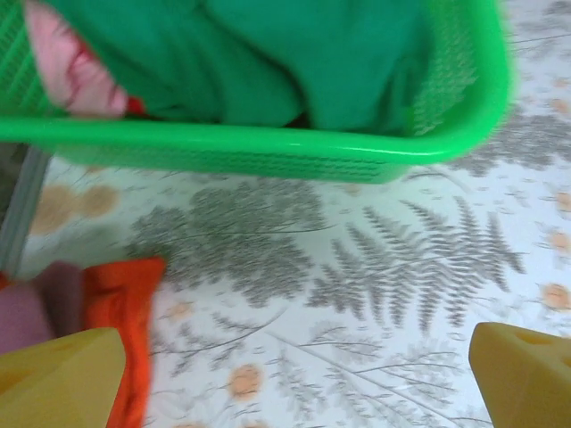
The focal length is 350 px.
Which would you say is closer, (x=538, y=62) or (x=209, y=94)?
(x=209, y=94)

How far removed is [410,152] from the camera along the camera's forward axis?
179mm

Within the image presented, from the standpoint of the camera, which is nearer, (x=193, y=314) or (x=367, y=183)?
(x=193, y=314)

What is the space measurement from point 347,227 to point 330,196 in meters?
0.029

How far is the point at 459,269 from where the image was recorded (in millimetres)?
250

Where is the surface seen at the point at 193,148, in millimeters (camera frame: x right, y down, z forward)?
(-53, -37, 193)

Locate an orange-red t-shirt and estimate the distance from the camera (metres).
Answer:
[120, 307], 0.217 metres

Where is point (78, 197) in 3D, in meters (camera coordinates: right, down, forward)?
(-0.177, -0.014, 0.289)

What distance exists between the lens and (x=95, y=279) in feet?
0.746

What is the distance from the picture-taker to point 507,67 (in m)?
0.200

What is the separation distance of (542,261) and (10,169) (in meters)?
0.464

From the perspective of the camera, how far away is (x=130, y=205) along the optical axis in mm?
284

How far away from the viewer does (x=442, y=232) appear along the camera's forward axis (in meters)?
0.262

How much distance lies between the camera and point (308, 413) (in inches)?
8.56

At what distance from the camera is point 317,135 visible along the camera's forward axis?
0.184 meters

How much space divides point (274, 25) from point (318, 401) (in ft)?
0.749

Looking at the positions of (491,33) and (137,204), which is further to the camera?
(137,204)

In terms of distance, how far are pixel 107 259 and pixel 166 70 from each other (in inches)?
6.09
